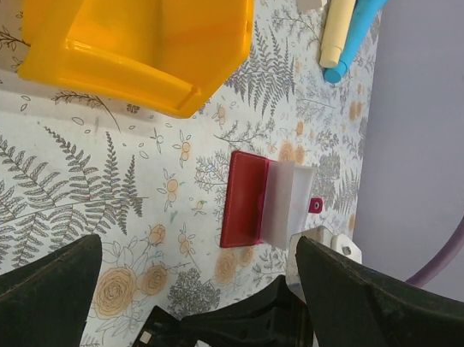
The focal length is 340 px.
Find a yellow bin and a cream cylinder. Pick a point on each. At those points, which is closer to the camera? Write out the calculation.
Yellow bin: pixel (160, 53), depth ≈ 25.2 cm
Cream cylinder: pixel (341, 8), depth ≈ 46.8 cm
Depths: 25.2 < 46.8
Closer: yellow bin
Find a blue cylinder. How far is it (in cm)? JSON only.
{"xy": [333, 74], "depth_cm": 49.5}
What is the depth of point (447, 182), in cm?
67.6
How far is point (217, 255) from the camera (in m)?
0.356
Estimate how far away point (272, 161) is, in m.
0.399
